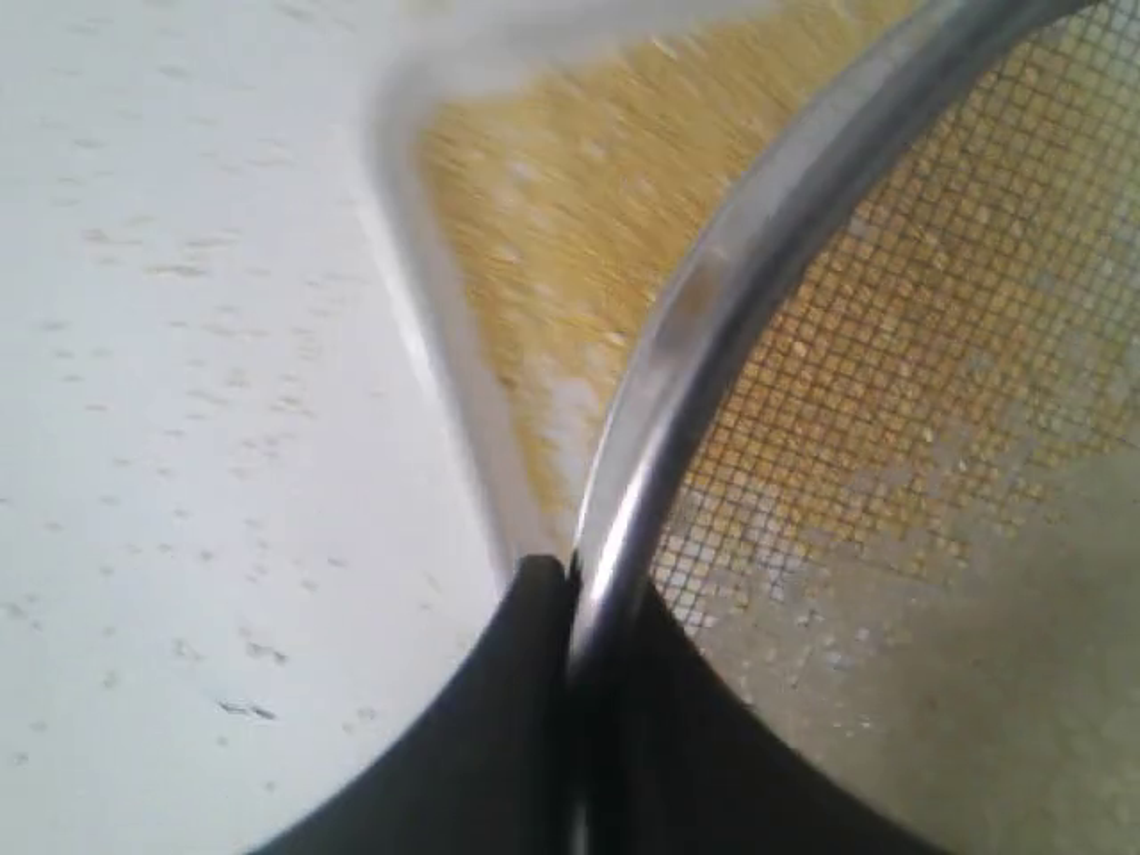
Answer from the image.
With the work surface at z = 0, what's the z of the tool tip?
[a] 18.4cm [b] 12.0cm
[b]
